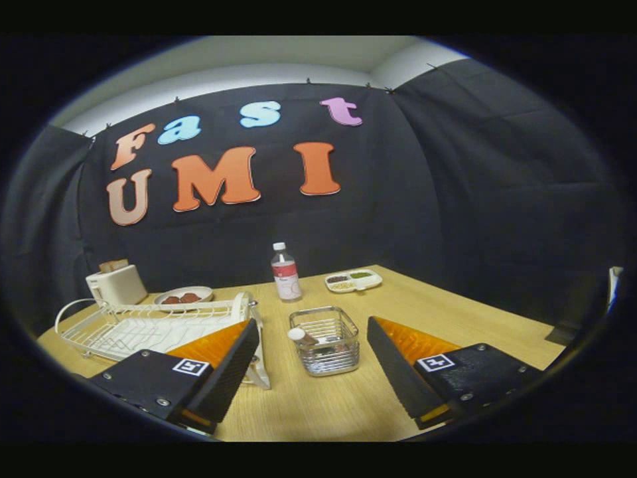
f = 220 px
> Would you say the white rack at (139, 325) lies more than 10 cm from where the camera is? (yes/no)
Yes
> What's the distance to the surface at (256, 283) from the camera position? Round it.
Looks like 77 cm.
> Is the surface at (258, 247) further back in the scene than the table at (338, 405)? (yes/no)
Yes
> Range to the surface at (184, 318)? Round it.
It's roughly 41 cm from the lens.
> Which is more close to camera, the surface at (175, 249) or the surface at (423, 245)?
It looks like the surface at (175, 249) is nearer.
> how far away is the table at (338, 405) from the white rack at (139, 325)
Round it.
I'd say 49 cm.
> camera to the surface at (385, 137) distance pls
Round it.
Roughly 86 cm from the viewpoint.
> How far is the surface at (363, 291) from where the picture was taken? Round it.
Its depth is about 54 cm.
